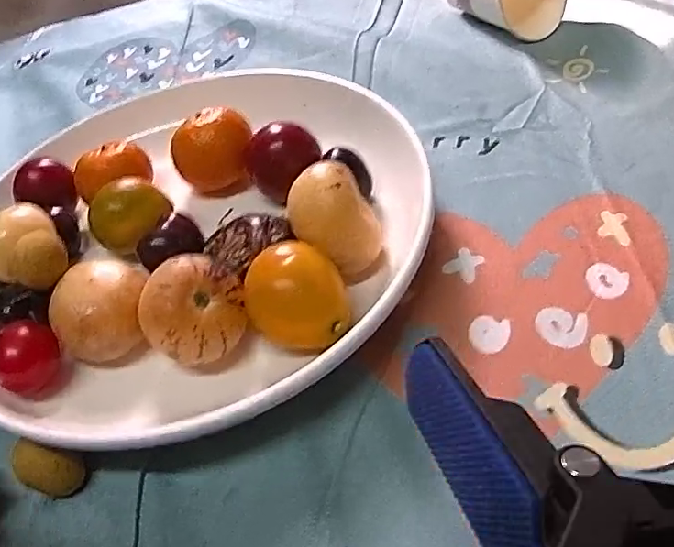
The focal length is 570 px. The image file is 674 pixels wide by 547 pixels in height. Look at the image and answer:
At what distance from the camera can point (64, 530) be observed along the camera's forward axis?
18.0cm

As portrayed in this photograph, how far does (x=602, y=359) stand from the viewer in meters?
0.196

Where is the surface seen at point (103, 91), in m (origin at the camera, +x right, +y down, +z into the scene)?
(-0.196, -0.155, 0.432)

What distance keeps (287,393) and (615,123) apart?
0.230 meters

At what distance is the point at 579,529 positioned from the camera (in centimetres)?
6.6

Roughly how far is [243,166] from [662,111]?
0.240 metres

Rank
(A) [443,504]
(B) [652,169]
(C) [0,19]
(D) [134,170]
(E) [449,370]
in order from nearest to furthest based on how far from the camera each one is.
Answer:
(E) [449,370] < (A) [443,504] < (B) [652,169] < (D) [134,170] < (C) [0,19]

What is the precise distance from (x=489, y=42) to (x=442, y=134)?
11.6cm

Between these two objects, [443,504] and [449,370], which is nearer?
[449,370]

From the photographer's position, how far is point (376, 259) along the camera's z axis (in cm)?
23.3

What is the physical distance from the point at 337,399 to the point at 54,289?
0.132 meters

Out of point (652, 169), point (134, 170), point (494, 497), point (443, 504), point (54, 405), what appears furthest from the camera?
point (134, 170)

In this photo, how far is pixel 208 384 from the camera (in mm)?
215

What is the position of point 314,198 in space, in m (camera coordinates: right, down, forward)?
(-0.009, -0.029, 0.221)

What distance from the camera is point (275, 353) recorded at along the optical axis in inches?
8.65

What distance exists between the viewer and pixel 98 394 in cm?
21.5

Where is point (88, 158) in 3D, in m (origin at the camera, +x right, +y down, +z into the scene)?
(-0.135, -0.062, 0.283)

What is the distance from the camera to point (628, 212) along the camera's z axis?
238 millimetres

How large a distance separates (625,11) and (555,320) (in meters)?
0.271

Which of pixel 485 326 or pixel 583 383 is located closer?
pixel 583 383

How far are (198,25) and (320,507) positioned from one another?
1.448ft

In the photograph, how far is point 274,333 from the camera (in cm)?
20.6

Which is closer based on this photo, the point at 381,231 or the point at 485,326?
the point at 485,326
